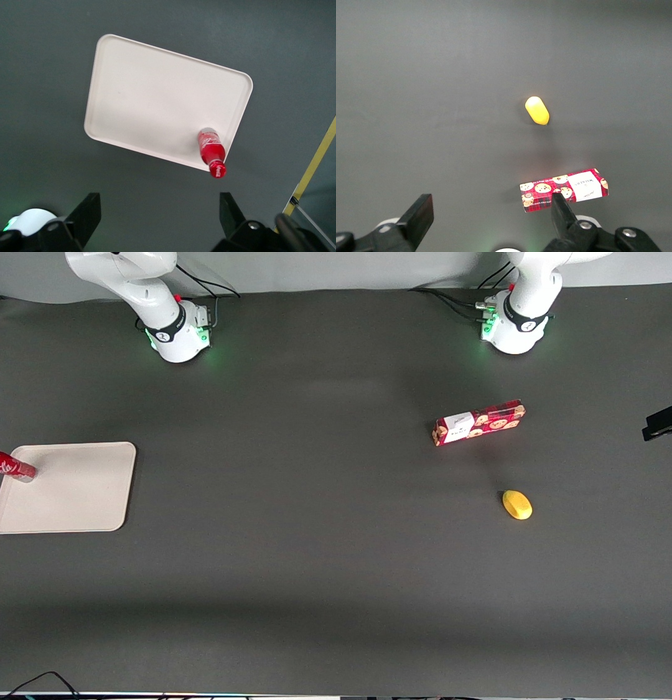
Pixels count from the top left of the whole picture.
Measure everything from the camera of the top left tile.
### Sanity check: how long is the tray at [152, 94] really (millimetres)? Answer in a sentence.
In the real world, the longest dimension of the tray at [152, 94] is about 383 mm.

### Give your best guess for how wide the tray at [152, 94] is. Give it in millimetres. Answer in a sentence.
In reality, the tray at [152, 94] is 265 mm wide.

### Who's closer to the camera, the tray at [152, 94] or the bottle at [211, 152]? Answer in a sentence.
Checking the tray at [152, 94] against the bottle at [211, 152], the one with less depth is the bottle.

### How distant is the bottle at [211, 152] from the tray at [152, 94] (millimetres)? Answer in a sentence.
A straight line from the tray at [152, 94] to the bottle at [211, 152] would be 211 mm long.

